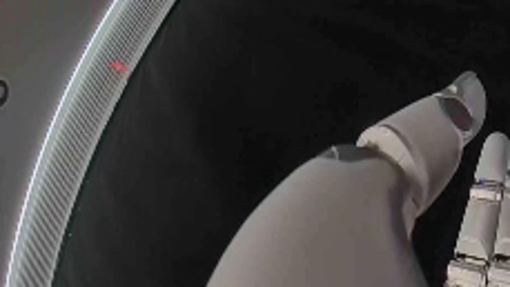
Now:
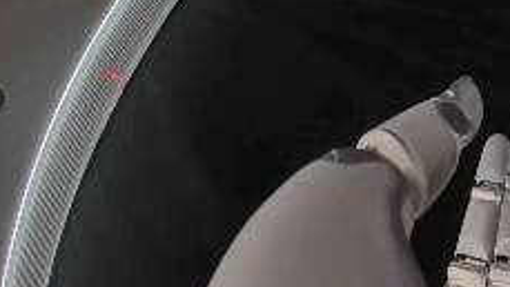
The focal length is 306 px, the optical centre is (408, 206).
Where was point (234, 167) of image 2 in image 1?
[239, 158]
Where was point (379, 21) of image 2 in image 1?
[384, 10]
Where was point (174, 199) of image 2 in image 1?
[179, 189]
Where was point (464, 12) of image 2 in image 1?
[470, 2]
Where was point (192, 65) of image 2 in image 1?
[196, 56]
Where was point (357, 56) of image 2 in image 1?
[362, 46]
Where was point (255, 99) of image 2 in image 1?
[259, 89]
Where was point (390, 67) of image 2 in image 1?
[396, 57]
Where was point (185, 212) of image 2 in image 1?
[190, 202]
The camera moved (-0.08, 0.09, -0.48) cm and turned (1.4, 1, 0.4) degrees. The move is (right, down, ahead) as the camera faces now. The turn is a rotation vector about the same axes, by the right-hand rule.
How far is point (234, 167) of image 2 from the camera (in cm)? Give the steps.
Same point in image 1: (239, 158)
Lens distortion: too large to triangulate
Depth by eye ≈ 69.2 cm
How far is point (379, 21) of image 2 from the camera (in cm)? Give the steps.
Same point in image 1: (384, 10)
Lens distortion: too large to triangulate
Depth by eye ≈ 74.8 cm
